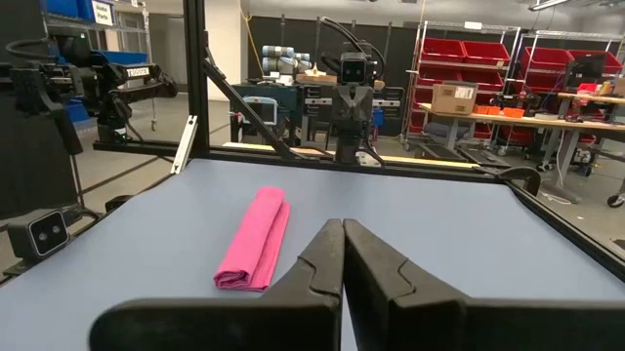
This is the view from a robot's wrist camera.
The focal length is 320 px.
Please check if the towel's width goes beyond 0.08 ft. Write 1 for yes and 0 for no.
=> 1
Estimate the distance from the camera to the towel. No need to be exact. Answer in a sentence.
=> The depth of the towel is 1 ft.
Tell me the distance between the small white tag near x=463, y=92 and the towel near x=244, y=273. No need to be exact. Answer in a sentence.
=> The estimated distance from the towel near x=244, y=273 to the small white tag near x=463, y=92 is 8 ft.
